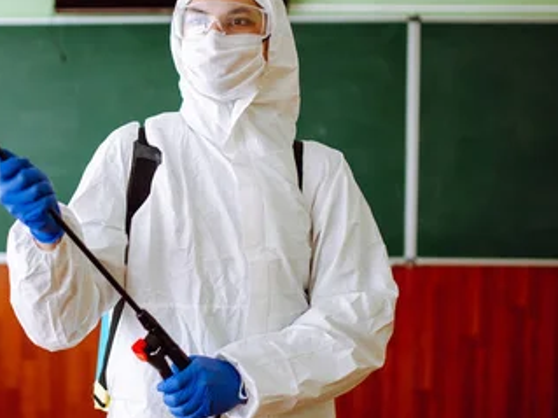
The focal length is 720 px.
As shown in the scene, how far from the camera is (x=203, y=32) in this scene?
135cm

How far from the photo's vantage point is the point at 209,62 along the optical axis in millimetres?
1320

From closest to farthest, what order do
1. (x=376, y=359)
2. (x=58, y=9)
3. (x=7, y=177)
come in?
1. (x=7, y=177)
2. (x=376, y=359)
3. (x=58, y=9)

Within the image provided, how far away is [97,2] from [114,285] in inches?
74.1

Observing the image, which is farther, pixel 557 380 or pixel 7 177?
pixel 557 380

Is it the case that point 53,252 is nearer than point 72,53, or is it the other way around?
point 53,252

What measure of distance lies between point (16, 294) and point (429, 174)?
81.3 inches

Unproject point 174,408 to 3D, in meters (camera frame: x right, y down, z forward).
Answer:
(-0.16, 0.31, 1.11)

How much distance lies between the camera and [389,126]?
2.86 meters

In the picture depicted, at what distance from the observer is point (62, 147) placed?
2.76 m

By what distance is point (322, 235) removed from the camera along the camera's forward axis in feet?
4.31

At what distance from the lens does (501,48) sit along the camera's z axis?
9.46 feet

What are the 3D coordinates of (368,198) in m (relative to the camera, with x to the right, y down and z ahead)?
(0.34, -0.04, 2.84)

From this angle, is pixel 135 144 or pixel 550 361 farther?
pixel 550 361

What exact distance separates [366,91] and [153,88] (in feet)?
2.69

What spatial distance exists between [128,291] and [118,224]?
0.38 feet

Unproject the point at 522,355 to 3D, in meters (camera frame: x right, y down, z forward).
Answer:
(0.93, 0.57, 2.96)

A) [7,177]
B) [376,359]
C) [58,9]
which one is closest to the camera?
[7,177]

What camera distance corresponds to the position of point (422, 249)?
9.49 ft

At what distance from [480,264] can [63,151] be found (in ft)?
5.49

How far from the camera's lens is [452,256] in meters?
2.91

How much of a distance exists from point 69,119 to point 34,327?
1793 millimetres

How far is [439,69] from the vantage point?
2.86 meters
